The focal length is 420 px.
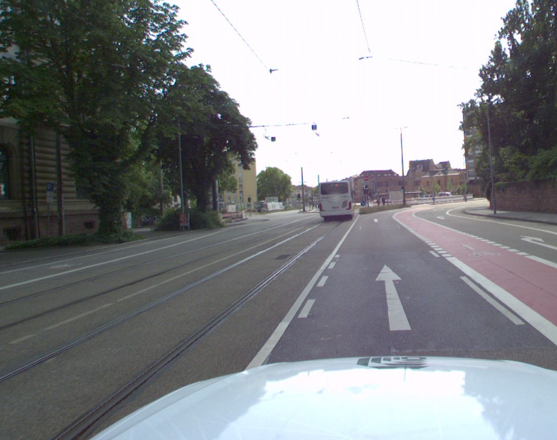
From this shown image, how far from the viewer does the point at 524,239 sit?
12.3m

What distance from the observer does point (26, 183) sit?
27868 mm

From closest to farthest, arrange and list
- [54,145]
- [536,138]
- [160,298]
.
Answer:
[160,298] → [54,145] → [536,138]

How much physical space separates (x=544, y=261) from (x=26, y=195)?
27.6 metres

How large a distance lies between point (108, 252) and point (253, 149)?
18348mm

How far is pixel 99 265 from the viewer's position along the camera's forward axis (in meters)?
14.9

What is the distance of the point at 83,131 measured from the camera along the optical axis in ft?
82.4

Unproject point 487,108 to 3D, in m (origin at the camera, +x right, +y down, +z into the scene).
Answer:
(15.90, -8.42, 29.19)

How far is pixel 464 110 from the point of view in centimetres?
5142

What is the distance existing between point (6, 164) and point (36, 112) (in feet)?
31.4

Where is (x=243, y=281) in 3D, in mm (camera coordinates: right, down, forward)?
(-561, 1205, 9070)

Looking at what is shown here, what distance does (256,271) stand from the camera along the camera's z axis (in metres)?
10.5

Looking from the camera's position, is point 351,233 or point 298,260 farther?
point 351,233

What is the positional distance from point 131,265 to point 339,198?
2146 cm

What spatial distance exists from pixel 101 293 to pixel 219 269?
2.58 meters

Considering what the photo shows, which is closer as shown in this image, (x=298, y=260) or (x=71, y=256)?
(x=298, y=260)

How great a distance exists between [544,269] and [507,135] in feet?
98.0

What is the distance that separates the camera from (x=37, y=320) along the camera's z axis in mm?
7460

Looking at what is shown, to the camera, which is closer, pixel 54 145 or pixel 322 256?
pixel 322 256

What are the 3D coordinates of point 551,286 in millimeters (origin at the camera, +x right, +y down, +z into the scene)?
(4258, 1064, 5874)

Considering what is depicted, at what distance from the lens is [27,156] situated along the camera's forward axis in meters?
28.0

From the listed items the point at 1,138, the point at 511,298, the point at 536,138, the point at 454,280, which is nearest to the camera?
the point at 511,298

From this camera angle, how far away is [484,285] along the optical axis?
6472 millimetres
